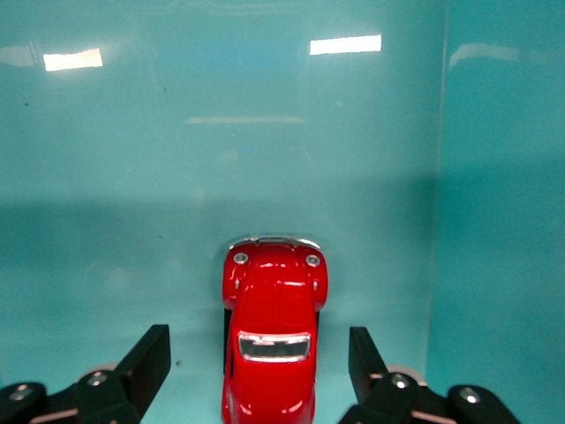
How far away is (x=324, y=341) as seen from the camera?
0.229m

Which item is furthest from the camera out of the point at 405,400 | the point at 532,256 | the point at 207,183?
the point at 207,183

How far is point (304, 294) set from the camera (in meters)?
0.173

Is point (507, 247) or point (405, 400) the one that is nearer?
point (405, 400)

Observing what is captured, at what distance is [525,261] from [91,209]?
0.228 meters

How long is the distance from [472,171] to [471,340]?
0.094 meters

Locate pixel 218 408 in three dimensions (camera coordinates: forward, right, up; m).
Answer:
(0.240, -0.047, -0.138)

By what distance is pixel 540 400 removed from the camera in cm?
15.0

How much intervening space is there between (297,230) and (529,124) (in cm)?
12.6

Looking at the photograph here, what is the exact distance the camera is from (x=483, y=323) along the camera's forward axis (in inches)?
7.11

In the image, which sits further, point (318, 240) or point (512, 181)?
point (318, 240)

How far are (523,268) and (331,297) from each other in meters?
0.107

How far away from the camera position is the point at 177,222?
0.671 feet

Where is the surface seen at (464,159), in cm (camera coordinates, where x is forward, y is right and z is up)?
(18.3, 9.7, 2.9)

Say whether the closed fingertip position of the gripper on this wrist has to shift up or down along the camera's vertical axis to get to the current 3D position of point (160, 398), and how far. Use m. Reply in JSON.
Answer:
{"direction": "down", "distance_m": 0.068}

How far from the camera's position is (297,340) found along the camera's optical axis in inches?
6.30

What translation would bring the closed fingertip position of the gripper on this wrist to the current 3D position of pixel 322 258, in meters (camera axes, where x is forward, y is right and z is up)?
(0.033, 0.033, 0.034)

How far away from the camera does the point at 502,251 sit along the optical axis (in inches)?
6.47

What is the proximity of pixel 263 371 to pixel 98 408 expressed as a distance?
0.252 ft

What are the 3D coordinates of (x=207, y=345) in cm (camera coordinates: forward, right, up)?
(22.7, -5.2, -8.8)

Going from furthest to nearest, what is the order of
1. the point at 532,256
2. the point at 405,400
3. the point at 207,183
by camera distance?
the point at 207,183
the point at 532,256
the point at 405,400

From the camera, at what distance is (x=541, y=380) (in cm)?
14.9

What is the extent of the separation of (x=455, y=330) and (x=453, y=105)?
0.425ft

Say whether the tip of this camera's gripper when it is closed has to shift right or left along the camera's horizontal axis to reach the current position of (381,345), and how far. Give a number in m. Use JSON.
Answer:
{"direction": "right", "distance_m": 0.076}

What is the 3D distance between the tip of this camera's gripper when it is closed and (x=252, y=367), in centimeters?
1.4

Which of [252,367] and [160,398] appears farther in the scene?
[160,398]

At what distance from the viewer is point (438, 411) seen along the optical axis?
3.97 inches
